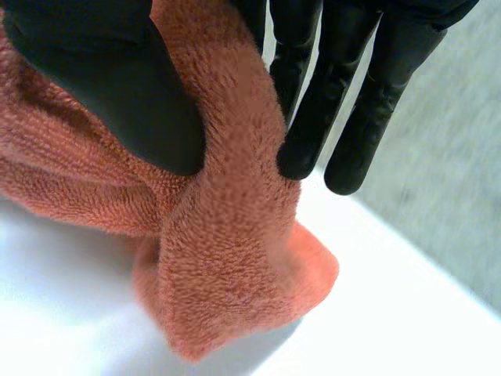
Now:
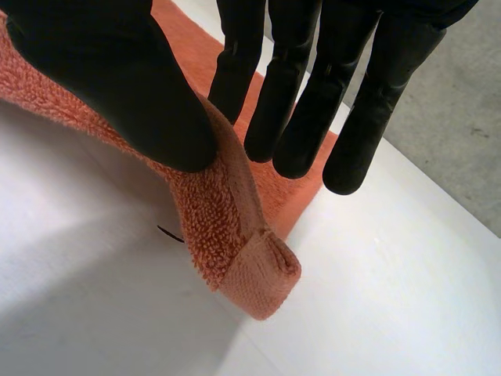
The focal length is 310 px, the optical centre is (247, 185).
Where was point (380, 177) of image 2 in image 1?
[434, 329]
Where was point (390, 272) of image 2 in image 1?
out of view
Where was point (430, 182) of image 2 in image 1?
[481, 308]
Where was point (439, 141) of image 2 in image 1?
[486, 264]
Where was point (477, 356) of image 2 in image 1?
out of view
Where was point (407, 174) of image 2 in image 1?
[458, 307]
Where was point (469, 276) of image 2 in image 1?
out of view
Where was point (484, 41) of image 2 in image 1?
out of view
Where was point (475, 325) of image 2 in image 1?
out of view
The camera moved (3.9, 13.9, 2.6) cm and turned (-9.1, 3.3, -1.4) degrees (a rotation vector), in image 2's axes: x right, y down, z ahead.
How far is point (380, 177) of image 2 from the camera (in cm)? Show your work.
Match in image 1: (434, 329)
Lens distortion: small
Corrected for the turn = (434, 329) rotated by (9.1, -3.3, 1.4) degrees = (398, 273)
Disparity in y = 273 − 177 = 96 px
Pixels from centre = 273 − 185 = 88 px
Depth = (focal length × move down − pixels from centre × move ahead) / disparity = (310 × 13.9 − 88 × 2.6) / 96 = (4309 − 228.8) / 96 = 4080.2 / 96 = 42.5 cm
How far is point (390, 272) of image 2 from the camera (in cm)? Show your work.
Match in image 1: out of view, so can't triangulate
Estimated depth ≈ 27.0 cm
